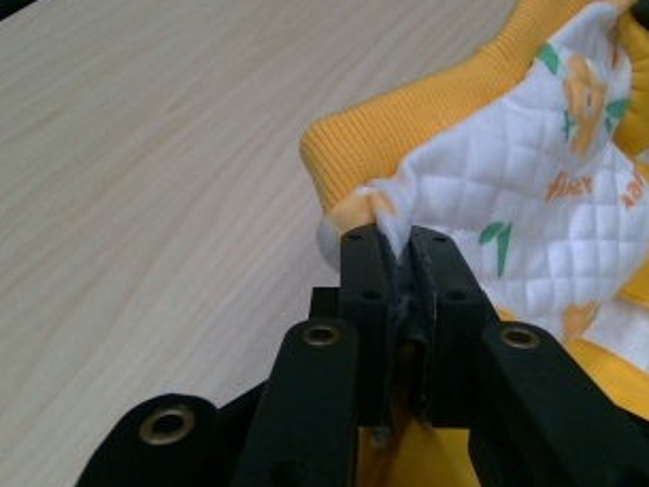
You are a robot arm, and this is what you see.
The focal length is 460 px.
### Compute the depth of pixel (1, 449) in camera coordinates.
1) 3in
2) 7in
3) 2in
4) 5in
2

### Give the depth of the orange ribbed collar near (405, 120) relative to the camera.
1) 3in
2) 9in
3) 6in
4) 4in
4

### Which one's further back, the quilted white bodice near (524, 190) or pixel (603, 322)?
1) pixel (603, 322)
2) the quilted white bodice near (524, 190)
1

